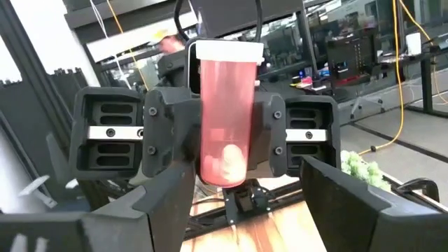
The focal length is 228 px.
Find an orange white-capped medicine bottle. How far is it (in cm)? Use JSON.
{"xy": [224, 112], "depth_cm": 9.9}
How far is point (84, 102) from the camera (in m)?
0.149
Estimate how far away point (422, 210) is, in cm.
5.6
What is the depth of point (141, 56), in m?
3.334
